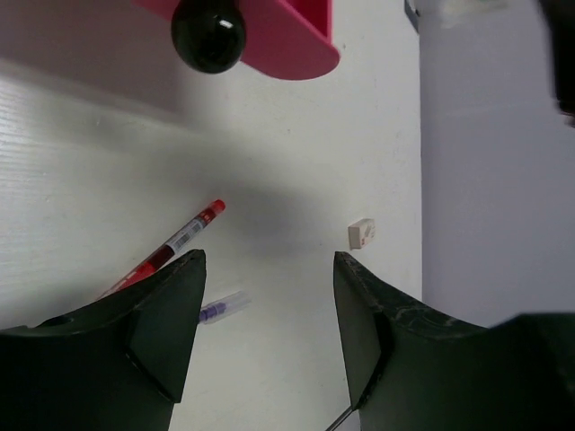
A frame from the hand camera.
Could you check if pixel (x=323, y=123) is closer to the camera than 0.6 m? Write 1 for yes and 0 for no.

1

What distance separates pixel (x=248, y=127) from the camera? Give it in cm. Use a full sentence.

The distance between the lens and pixel (x=248, y=127) is 30.5 cm.

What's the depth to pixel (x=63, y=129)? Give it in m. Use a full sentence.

The depth of pixel (x=63, y=129) is 0.184 m.

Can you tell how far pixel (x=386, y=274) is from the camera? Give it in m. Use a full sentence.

In this image, the depth of pixel (x=386, y=274) is roughly 0.591 m.

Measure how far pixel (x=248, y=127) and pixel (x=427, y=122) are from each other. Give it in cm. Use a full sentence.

The direct distance between pixel (x=248, y=127) and pixel (x=427, y=122) works out to 64.1 cm.

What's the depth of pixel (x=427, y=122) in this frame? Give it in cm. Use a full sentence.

Relative to the camera, pixel (x=427, y=122) sits at a depth of 81.1 cm.

